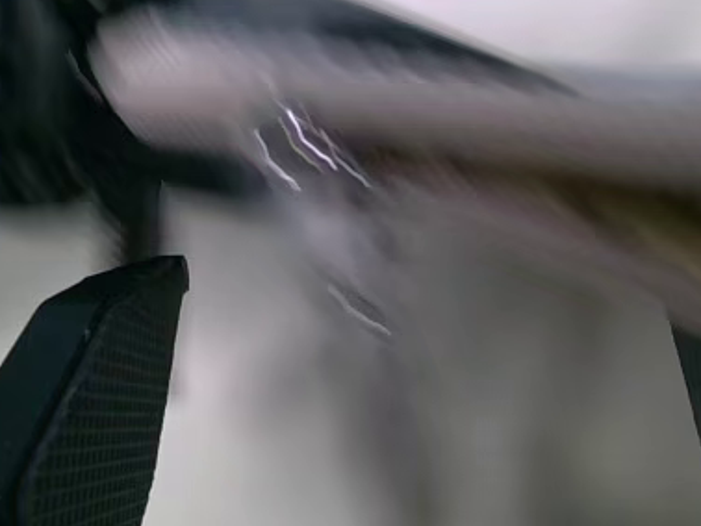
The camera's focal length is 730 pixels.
Let me know the depth of the spot at (32,21). (in cm) Leave out the unit.
11.1
How far is the spot at (305,106) from where the picture was taken? (in cm) Leave out the unit.
7.5
Estimate how far from the lens the spot at (82,449) is. (in cm) Leave out the unit.
6.7
